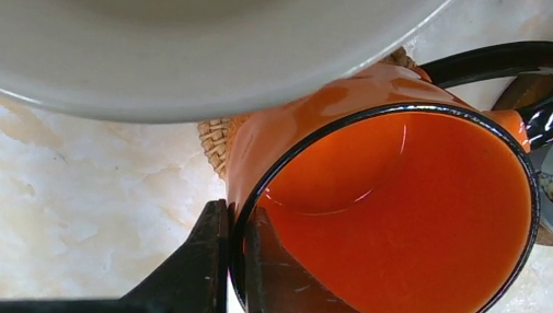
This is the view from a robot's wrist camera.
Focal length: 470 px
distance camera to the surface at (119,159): 21.2 centimetres.
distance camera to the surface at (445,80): 15.3 centimetres.
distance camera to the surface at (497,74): 14.8 centimetres.
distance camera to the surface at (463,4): 20.7 centimetres.
